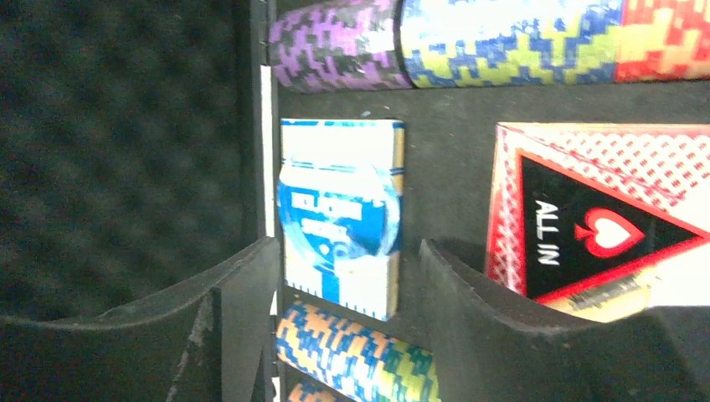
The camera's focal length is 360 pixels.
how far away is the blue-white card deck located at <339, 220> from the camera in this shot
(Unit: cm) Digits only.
17.1
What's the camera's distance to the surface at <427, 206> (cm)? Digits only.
15.4
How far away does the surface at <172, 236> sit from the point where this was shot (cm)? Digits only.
19.2
